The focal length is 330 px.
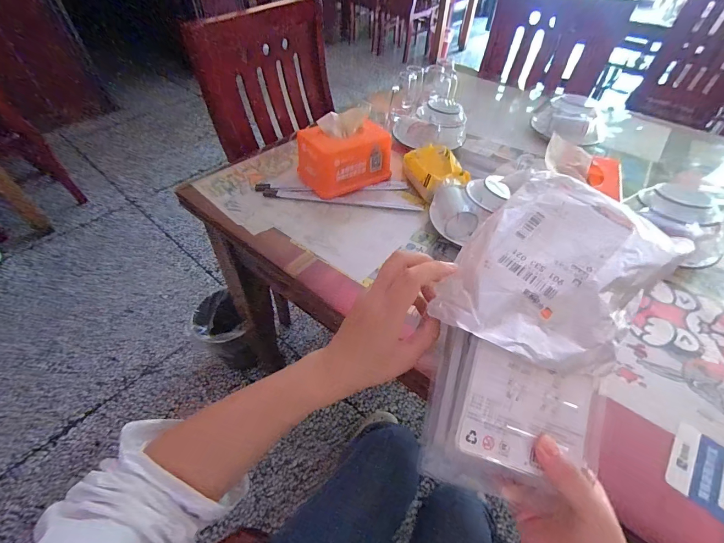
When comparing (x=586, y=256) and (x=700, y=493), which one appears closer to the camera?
(x=586, y=256)

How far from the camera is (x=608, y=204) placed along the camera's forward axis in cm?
30.3

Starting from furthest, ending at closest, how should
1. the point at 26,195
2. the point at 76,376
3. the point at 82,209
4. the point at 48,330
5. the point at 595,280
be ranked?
the point at 82,209, the point at 26,195, the point at 48,330, the point at 76,376, the point at 595,280

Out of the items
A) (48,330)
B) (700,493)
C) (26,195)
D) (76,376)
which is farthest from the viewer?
(26,195)

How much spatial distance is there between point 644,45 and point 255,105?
70.17 inches

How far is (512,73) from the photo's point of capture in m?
1.06

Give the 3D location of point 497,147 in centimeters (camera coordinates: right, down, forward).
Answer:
(30.9, -28.2, 75.9)

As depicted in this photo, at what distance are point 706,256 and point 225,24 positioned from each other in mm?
938

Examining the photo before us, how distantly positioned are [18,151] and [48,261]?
0.44m

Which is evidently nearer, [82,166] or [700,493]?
[700,493]

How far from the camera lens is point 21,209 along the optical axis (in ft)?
4.47

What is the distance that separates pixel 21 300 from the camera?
4.090ft

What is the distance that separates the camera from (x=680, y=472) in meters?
0.33

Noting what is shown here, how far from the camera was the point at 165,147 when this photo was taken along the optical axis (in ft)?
6.77

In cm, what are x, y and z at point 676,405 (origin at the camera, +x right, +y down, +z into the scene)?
(35.9, 15.3, 38.0)

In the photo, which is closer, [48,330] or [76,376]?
[76,376]

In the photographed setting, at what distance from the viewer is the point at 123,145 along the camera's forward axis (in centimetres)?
192.8

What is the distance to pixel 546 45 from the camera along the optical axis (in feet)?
3.24

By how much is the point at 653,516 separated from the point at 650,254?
0.26 meters

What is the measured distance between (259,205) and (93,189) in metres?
1.81

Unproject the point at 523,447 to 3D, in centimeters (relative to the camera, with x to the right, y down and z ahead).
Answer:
(12.7, 13.8, 26.2)

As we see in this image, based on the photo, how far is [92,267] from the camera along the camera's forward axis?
143.3 cm

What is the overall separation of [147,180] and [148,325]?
1.11m
